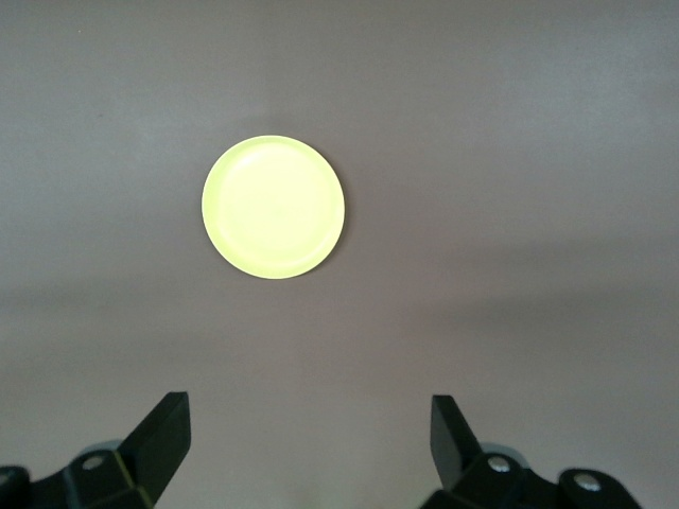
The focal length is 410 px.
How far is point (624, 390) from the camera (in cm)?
58.5
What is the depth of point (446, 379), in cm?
59.1
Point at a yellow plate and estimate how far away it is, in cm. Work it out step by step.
Position in the image: (272, 193)
Edge pixels: (222, 156), (324, 258)
Size in the image = √((324 - 222)² + (258 - 156)²) = 144 px
Real size ≈ 18.6 cm
Distance = focal length × real size / size in the image = 410 × 18.6 / 144 = 53.0 cm
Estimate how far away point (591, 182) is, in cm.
53.0
